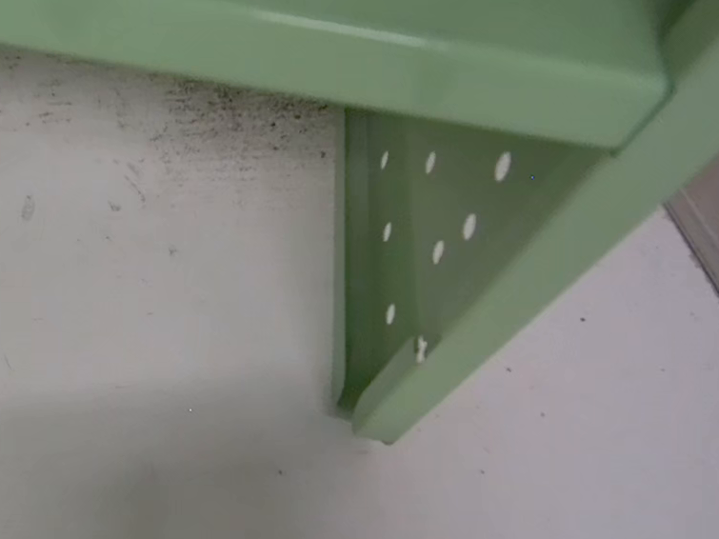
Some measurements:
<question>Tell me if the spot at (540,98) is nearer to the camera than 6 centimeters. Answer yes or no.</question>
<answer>No.</answer>
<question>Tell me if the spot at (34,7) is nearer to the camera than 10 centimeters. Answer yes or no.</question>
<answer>Yes.</answer>
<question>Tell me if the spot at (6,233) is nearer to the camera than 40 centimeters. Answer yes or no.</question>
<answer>Yes.</answer>
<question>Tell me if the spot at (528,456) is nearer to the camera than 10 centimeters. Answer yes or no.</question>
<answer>No.</answer>
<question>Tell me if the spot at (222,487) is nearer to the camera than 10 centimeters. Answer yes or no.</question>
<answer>No.</answer>
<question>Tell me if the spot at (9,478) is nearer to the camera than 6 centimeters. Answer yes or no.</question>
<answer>No.</answer>
